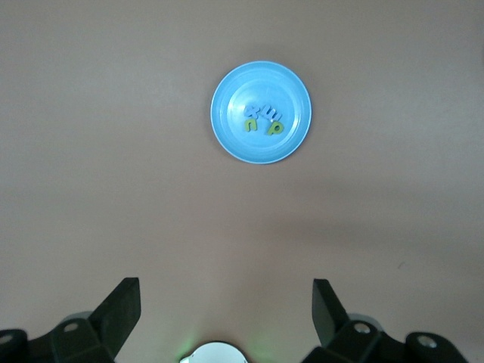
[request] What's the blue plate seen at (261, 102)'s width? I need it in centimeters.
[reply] around 19.8 centimeters
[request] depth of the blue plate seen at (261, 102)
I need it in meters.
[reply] around 0.595 meters
